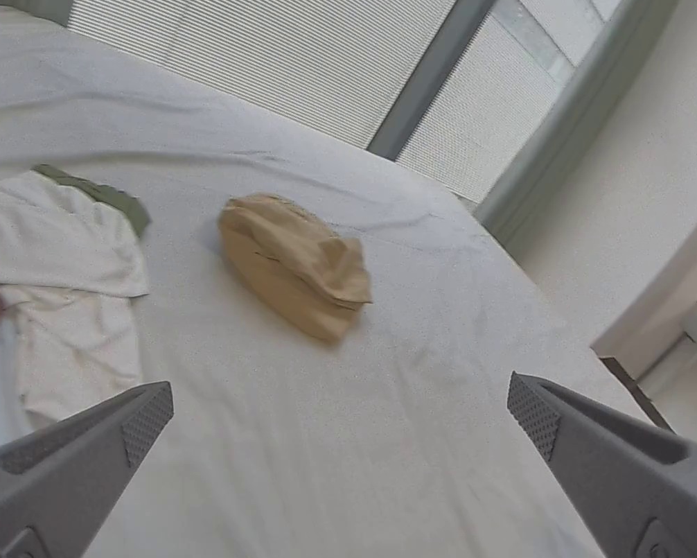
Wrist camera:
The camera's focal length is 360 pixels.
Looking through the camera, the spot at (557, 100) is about 5.0 feet away.
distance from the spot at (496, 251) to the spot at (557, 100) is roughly 3.2 feet
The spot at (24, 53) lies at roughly 1.7 feet from the camera.
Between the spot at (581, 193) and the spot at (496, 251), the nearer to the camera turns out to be the spot at (496, 251).
